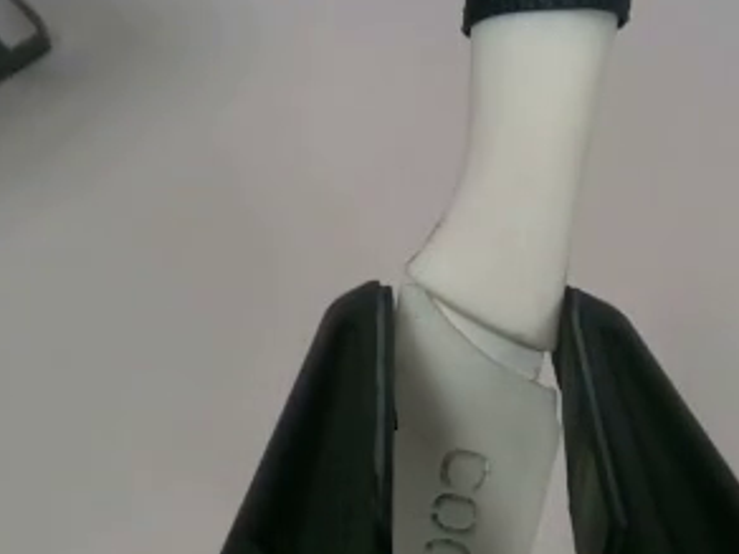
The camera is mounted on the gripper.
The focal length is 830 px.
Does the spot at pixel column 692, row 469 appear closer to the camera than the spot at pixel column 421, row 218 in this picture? yep
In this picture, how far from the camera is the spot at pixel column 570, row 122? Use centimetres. 11.1
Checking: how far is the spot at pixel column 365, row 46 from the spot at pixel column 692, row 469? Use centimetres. 36.9
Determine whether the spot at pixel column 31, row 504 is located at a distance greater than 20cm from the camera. yep
